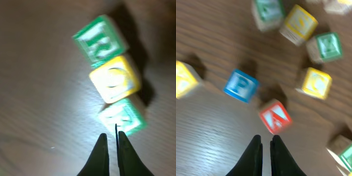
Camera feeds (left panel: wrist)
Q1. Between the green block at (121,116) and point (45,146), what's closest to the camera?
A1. the green block at (121,116)

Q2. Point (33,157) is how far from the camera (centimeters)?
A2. 22.5 centimeters

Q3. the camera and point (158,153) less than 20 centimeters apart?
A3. yep

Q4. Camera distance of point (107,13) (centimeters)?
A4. 13.6 centimeters

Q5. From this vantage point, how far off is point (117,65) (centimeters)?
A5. 11.7 centimeters

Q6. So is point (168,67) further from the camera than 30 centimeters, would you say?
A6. nope

